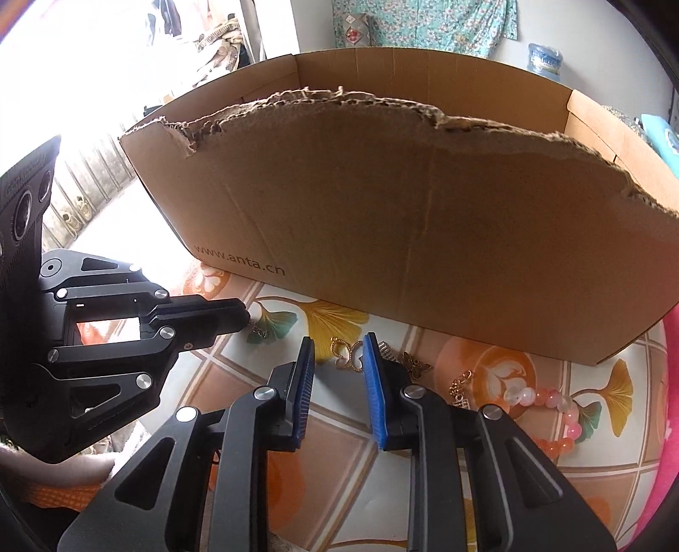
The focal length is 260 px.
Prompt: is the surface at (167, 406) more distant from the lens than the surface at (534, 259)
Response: Yes

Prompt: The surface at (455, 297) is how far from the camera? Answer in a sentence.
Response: Seen from the camera, the surface at (455, 297) lies at a depth of 4.0 in.

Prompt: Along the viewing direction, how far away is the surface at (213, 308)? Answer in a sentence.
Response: The distance between the lens and the surface at (213, 308) is 5.0 in.

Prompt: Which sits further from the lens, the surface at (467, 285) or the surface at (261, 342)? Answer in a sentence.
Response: Of the surface at (261, 342) and the surface at (467, 285), the more remote from the camera is the surface at (261, 342).

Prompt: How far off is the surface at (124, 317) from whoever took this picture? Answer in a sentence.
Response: The distance between the lens and the surface at (124, 317) is 4.4 in.

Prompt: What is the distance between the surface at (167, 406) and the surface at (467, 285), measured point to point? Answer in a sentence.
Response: Going straight from the surface at (167, 406) to the surface at (467, 285) covers 6.7 in.

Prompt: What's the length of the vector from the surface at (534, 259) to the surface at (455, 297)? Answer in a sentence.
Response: The 3D distance between the surface at (534, 259) and the surface at (455, 297) comes to 1.5 in.

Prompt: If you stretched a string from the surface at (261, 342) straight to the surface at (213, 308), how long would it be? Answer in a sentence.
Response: The surface at (261, 342) and the surface at (213, 308) are 1.3 in apart.

